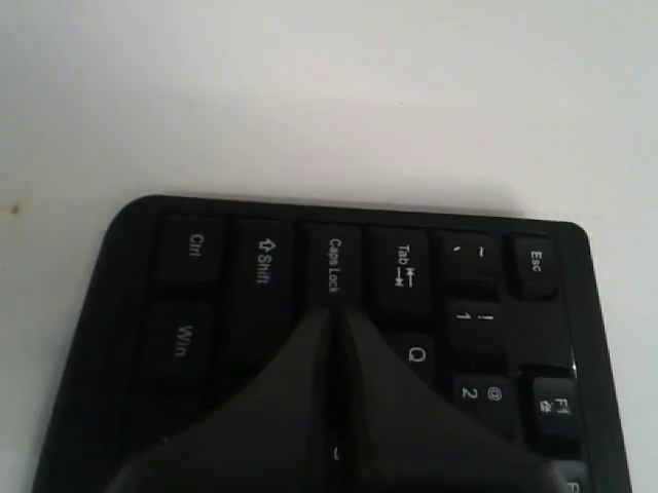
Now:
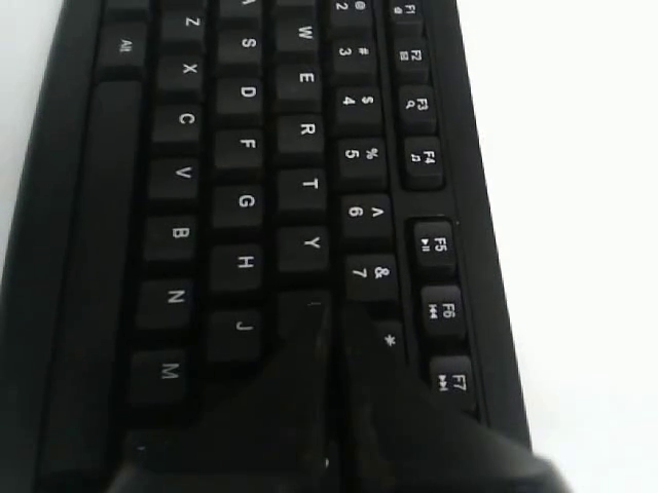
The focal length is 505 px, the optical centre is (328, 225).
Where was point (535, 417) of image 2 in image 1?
out of view
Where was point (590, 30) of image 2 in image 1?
out of view
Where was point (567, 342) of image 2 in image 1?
out of view
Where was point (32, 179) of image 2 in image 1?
out of view
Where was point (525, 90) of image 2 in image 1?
out of view
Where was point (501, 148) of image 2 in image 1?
out of view
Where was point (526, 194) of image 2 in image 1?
out of view
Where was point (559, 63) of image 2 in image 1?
out of view
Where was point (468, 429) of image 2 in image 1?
on the gripper
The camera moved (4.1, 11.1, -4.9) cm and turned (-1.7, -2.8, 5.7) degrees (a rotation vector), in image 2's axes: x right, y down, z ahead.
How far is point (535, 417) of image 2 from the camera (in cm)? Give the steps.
Same point in image 1: out of view, so can't triangulate
Depth ~ 15.3 cm
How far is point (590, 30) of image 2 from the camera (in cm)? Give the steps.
Same point in image 1: out of view, so can't triangulate
Depth ~ 20.4 cm
